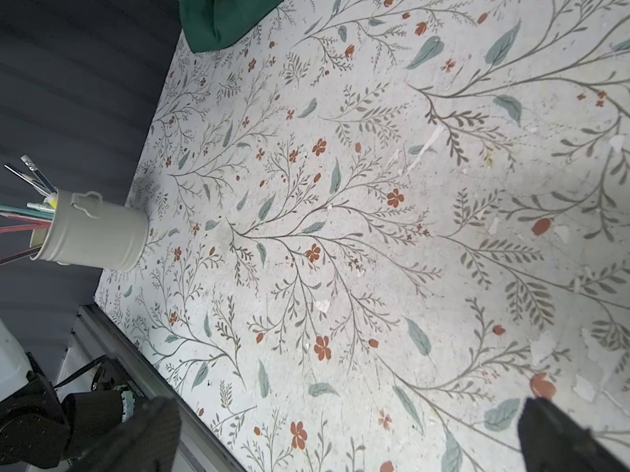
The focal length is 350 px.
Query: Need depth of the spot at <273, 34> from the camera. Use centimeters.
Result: about 43.8 centimeters
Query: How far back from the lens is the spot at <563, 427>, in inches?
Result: about 3.1 inches
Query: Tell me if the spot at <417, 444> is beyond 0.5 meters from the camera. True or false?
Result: false
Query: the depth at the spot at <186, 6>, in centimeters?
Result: about 49.9 centimeters
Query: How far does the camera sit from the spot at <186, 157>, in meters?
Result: about 0.527 meters
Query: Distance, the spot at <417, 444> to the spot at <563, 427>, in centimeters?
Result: about 15.9 centimeters
